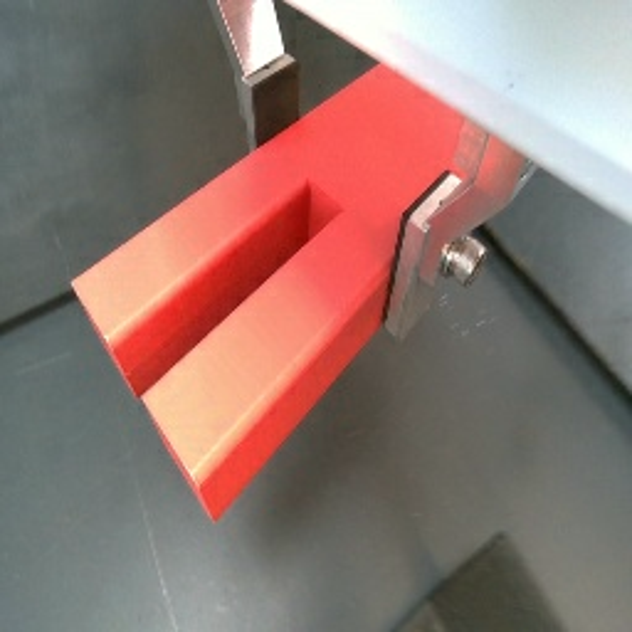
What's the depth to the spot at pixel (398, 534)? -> Approximately 18.7 cm
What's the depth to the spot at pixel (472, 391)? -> Approximately 22.2 cm
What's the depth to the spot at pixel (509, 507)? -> Approximately 19.4 cm
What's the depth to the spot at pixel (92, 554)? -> Approximately 18.0 cm
